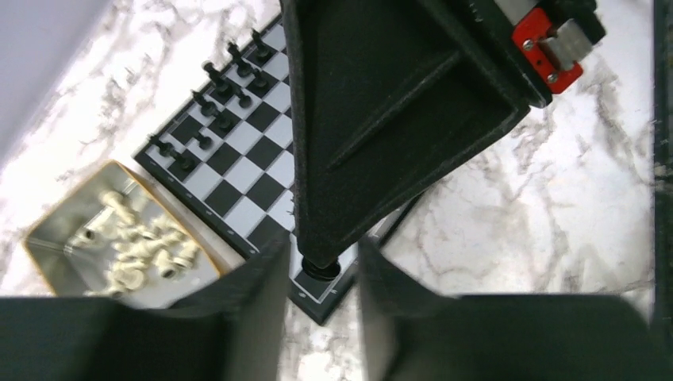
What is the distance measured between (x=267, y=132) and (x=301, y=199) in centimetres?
27.8

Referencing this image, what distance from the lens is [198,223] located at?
357 millimetres

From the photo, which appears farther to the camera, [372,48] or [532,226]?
[532,226]

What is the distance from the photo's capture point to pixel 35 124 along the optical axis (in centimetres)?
44.4

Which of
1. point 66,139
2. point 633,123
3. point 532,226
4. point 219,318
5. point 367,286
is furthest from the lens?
point 66,139

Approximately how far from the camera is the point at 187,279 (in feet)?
1.117

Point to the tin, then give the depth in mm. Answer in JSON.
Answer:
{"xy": [59, 219], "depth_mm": 350}

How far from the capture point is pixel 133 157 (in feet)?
1.264

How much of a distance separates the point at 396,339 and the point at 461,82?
73 millimetres

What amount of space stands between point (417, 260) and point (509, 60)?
26.1 centimetres

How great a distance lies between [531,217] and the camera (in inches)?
12.67

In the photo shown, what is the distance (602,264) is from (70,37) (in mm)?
701

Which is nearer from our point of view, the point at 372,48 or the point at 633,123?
the point at 372,48

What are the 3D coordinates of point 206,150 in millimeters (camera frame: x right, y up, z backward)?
(-145, 48, -374)

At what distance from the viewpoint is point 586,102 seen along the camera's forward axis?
356mm

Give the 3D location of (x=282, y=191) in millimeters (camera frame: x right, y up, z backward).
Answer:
(-57, 3, -345)

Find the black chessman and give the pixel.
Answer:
[321, 272]

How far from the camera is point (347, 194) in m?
0.110

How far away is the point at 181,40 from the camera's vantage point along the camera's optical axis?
1.522 ft
